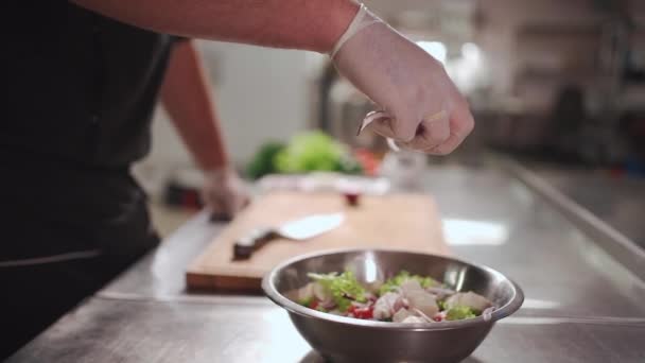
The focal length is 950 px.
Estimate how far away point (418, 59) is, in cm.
106.1
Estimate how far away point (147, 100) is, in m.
1.471
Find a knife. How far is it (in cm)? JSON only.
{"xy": [286, 231], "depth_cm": 144.4}
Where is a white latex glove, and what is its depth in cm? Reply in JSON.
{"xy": [224, 192], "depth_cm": 166.7}
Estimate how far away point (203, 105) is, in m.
1.646
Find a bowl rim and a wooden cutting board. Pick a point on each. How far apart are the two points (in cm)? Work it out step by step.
Bowl rim: pixel (387, 326), depth ≈ 99.8 cm
Wooden cutting board: pixel (353, 232), depth ≈ 152.1 cm
Gap across the image ≈ 7.3 cm
Depth gap = 152.1 - 99.8 = 52.3 cm
Total distance = √(gap across the image² + depth gap²) = √(7.3² + 52.3²) = 52.8 cm
